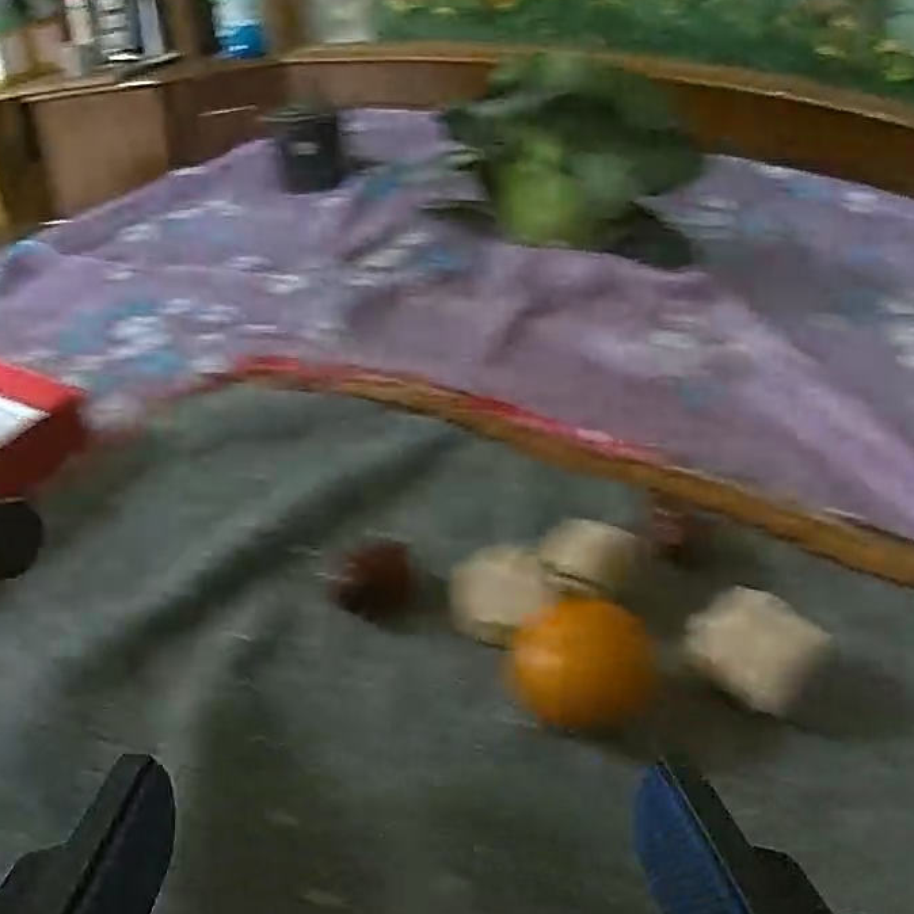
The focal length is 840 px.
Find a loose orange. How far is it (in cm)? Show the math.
Pixel: (583, 662)
Opposite edges: (524, 617), (641, 711)
Apparent size = sqrt((641 - 524)^2 + (711 - 617)^2) = 150 px
Real size ≈ 3.8 cm
Distance = focal length * real size / apparent size = 840 * 3.8 / 150 = 21.3 cm
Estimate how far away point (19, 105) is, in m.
1.879
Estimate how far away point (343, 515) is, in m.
0.281
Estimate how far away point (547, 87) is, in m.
0.392
